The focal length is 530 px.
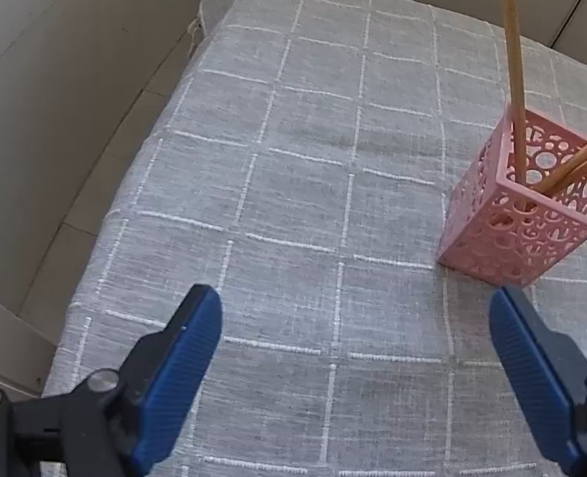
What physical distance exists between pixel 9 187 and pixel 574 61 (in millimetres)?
692

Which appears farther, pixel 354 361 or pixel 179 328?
pixel 354 361

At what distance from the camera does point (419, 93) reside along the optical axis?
1.169 feet

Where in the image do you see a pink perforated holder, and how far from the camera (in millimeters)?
(526,215), 212 millimeters

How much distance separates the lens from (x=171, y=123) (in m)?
0.308

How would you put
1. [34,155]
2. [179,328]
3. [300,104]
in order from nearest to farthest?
[179,328], [300,104], [34,155]

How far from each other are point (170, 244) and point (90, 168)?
455 mm

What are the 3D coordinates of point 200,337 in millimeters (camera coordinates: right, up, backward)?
(-20, -22, -93)

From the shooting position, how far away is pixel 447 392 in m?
0.239

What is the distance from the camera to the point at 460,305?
26.9 cm

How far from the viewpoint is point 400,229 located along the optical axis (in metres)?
0.292

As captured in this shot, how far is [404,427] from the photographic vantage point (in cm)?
22.8

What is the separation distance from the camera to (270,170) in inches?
11.76

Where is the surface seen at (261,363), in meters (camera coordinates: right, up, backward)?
(-0.019, -0.069, -0.236)

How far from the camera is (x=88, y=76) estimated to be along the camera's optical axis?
53.5 cm

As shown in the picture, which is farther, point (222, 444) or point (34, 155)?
point (34, 155)

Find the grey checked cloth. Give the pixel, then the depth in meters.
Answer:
[302,187], 0.296 meters

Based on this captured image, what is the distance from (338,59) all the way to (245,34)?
88mm

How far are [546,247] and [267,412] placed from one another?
0.183 m
